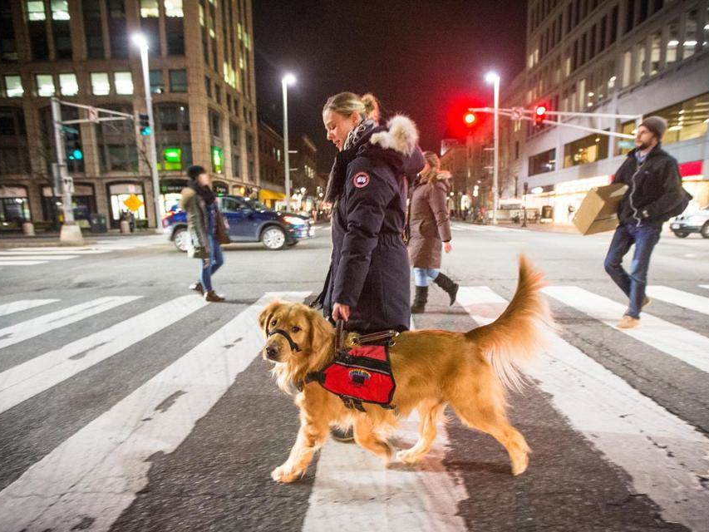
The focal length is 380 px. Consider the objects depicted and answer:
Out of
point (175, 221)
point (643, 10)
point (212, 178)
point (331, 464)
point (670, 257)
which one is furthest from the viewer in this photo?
point (212, 178)

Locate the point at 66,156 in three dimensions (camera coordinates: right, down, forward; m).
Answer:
(-12.57, -4.79, 16.81)

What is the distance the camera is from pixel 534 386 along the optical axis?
2960 mm

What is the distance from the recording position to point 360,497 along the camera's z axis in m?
1.86

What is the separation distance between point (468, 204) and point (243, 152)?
36.3 metres

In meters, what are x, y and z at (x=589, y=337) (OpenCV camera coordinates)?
(2.54, 0.76, 4.01)

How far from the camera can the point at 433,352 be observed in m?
1.96

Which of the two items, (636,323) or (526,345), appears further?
(636,323)

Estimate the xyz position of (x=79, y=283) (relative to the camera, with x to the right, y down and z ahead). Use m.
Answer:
(-5.77, 0.37, 8.05)

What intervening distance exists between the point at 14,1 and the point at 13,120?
10.6 meters

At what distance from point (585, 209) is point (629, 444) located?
3200mm

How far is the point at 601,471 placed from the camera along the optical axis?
6.34 ft

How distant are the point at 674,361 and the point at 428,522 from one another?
3014 mm

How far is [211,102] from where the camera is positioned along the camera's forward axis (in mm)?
37560

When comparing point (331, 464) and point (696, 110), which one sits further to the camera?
point (696, 110)

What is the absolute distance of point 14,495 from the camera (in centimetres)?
192

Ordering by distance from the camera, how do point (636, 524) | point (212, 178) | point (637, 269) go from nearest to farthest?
point (636, 524) < point (637, 269) < point (212, 178)

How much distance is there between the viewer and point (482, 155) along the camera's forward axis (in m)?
68.1

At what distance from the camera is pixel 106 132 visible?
36.3 metres

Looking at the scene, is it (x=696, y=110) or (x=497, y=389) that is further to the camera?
(x=696, y=110)

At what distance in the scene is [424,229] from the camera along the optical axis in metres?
5.05

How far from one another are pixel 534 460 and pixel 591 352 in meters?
2.00

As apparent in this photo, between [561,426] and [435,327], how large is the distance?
2206 millimetres
